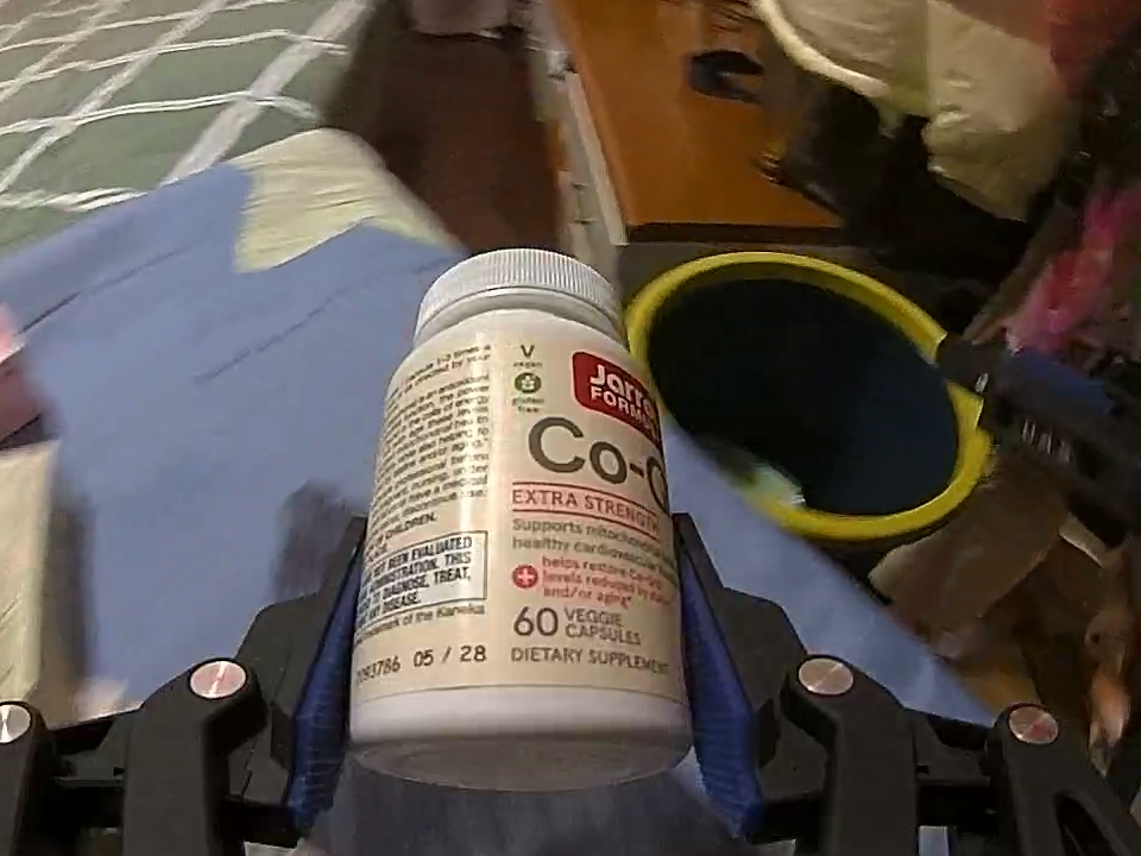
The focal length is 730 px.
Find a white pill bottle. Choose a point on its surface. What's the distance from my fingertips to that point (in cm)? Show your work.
Where the fingertips would meet: at (508, 553), depth ≈ 13.1 cm
White pill bottle: at (518, 617), depth ≈ 8.0 cm
Ahead = object depth − fingertip depth = 8.0 − 13.1 = -5.1 cm
Right of the fingertips ≈ 0.1 cm
Down from the fingertips ≈ -0.6 cm
Straight-line distance = √(ahead² + right² + down²) = √((-5.1)² + 0.1² + (-0.6)²) = 5.1 cm
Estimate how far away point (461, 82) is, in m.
2.613
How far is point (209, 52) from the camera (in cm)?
118.2
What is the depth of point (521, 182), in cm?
208.7
